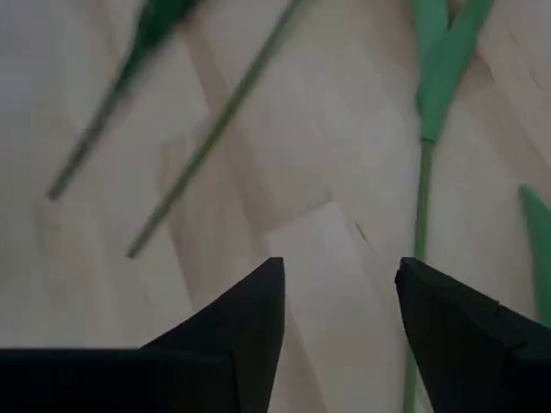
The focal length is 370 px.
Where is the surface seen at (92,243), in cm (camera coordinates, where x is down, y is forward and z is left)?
(2.2, 23.0, 10.7)

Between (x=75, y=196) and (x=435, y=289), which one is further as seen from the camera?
(x=75, y=196)

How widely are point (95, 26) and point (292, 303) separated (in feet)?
0.752

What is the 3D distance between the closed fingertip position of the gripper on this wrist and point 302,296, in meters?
0.075

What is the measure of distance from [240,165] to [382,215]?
0.080 m

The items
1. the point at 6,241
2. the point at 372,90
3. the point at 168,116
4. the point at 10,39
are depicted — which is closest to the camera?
the point at 372,90

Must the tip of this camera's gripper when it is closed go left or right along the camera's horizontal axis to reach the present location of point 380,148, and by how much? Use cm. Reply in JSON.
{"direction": "right", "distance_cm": 3.0}

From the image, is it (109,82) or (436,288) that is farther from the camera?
(109,82)

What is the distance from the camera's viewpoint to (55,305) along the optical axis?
0.760 feet

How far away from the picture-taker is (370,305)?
166 millimetres

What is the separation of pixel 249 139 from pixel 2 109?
0.198 metres

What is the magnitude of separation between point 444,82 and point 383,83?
3.0 cm

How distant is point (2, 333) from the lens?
242 millimetres

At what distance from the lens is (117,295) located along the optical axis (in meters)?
0.217

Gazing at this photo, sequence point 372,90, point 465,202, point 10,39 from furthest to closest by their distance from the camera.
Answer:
point 10,39 → point 372,90 → point 465,202

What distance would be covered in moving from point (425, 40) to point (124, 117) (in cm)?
18.0

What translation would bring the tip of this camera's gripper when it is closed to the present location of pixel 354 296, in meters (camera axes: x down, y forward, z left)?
(0.023, 0.062, -0.016)

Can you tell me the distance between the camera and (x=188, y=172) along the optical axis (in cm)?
21.5

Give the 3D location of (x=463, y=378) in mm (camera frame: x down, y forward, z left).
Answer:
(33, 68, -36)

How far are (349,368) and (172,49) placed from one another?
0.681 ft

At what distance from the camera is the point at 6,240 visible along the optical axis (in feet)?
0.841

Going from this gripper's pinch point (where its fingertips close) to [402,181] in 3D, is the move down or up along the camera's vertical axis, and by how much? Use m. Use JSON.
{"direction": "up", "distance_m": 0.031}

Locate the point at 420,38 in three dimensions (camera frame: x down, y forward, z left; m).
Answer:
(-0.080, 0.172, -0.069)

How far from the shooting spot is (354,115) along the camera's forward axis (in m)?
0.186

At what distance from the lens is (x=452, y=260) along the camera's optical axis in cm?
15.7

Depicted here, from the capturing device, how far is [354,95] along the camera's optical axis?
188mm

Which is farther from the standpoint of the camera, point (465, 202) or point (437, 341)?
point (465, 202)
